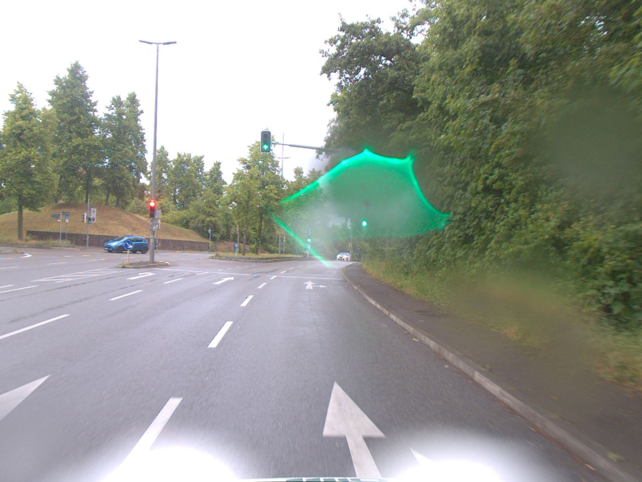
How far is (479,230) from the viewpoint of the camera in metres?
14.8

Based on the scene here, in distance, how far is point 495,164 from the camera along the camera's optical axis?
43.9 feet

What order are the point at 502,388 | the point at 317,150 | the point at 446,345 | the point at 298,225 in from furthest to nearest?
the point at 298,225, the point at 317,150, the point at 446,345, the point at 502,388

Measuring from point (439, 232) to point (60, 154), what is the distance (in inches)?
2446

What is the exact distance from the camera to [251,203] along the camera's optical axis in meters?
55.7

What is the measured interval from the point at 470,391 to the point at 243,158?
49.8m

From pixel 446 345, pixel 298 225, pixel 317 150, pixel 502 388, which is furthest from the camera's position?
pixel 298 225

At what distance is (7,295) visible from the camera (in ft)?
50.8

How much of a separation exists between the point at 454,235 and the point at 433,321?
15.9ft

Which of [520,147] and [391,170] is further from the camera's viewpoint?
[391,170]

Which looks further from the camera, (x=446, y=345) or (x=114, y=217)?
(x=114, y=217)

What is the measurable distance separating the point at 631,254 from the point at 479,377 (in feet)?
8.80

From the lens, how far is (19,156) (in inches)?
2212

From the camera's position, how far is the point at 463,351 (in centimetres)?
856

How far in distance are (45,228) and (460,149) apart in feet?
203

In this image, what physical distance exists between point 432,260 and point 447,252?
12.6 ft

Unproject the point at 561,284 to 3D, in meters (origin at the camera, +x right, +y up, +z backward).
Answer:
(3.60, -0.62, -9.80)

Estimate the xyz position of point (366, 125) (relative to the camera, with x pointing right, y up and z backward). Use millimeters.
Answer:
(1514, 3655, -21603)

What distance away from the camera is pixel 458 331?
10.8m

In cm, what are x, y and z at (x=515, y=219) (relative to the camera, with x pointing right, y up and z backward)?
(370, 40, -1245)

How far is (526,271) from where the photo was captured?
12.6 metres

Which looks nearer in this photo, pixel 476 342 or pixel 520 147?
pixel 476 342

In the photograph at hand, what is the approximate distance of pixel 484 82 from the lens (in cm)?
1509
